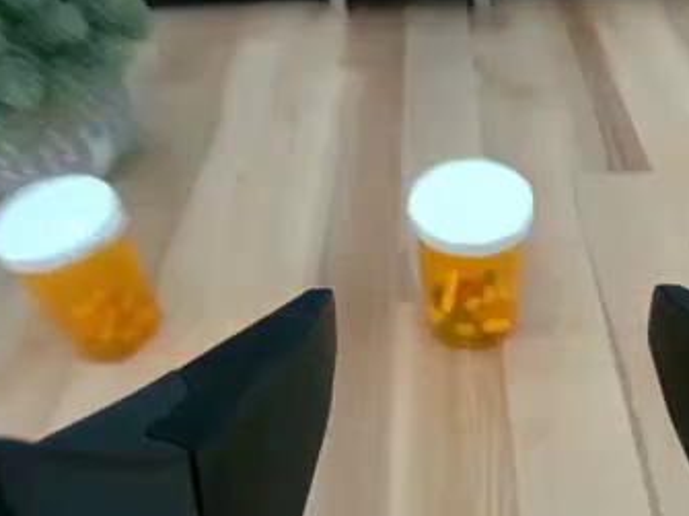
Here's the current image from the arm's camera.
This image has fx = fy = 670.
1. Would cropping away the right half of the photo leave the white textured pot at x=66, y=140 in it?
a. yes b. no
a
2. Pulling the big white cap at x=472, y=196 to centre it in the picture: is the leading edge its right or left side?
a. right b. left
b
